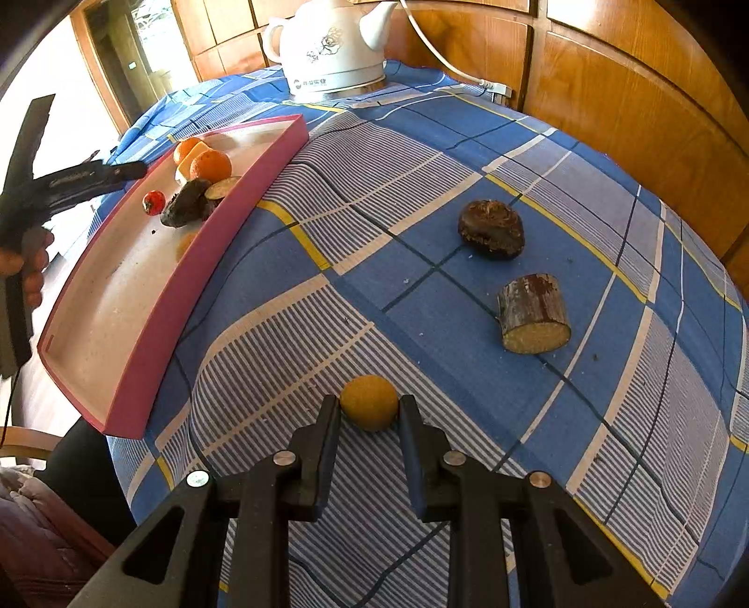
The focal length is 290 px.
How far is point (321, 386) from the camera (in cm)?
13.3
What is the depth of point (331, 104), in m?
0.281
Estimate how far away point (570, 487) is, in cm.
9.9
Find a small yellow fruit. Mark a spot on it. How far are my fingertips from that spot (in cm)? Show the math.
Where the fingertips would meet: pixel (370, 406), depth ≈ 12.9 cm
Small yellow fruit: pixel (368, 397), depth ≈ 11.2 cm
Ahead = object depth - fingertip depth = 11.2 - 12.9 = -1.7 cm
Right of the fingertips ≈ -0.1 cm
Down from the fingertips ≈ -0.8 cm
Straight-line distance = √(ahead² + right² + down²) = √((-1.7)² + (-0.1)² + (-0.8)²) = 1.9 cm
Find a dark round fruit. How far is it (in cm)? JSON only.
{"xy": [490, 227], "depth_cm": 14.8}
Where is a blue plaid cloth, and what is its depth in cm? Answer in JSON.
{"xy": [349, 273], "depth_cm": 16.2}
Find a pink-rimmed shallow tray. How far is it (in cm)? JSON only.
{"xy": [123, 307], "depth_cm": 16.6}
